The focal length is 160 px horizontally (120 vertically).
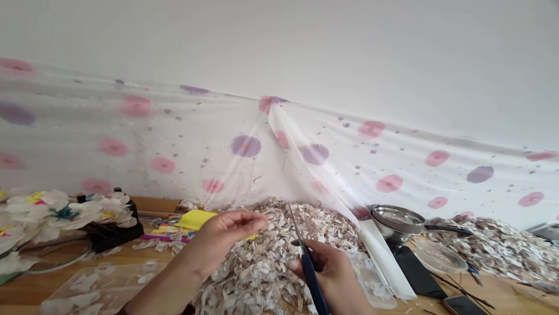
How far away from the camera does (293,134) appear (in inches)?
19.37

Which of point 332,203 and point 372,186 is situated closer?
point 332,203

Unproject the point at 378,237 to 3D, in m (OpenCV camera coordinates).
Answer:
(0.321, 0.342, 0.486)

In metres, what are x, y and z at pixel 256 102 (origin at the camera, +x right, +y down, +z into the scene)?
(-0.062, -0.200, 0.474)

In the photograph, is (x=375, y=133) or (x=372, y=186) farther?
(x=372, y=186)

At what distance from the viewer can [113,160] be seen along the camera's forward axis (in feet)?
1.792

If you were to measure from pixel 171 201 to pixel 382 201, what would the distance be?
2.557ft

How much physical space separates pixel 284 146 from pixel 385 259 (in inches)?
20.22

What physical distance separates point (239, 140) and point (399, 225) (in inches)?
24.72

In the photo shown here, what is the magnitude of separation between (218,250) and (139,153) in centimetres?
52.9

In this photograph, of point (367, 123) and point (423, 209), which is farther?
point (423, 209)

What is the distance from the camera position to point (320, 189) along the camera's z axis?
48.9cm

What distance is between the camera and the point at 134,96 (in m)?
0.461

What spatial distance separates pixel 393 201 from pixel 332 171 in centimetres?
31.9

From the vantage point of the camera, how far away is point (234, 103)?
1.557 feet

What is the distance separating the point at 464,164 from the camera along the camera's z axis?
0.561 m

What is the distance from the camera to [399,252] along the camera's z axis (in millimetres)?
544

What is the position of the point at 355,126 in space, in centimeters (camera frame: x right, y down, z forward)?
(23.2, -12.5, 50.1)

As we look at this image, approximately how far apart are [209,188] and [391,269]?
24.33 inches

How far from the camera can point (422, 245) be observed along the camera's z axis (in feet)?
1.700

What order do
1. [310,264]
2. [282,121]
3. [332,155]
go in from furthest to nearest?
[332,155] > [282,121] > [310,264]

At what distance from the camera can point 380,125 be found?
1.634 feet

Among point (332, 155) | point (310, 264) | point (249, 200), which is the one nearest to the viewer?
point (310, 264)
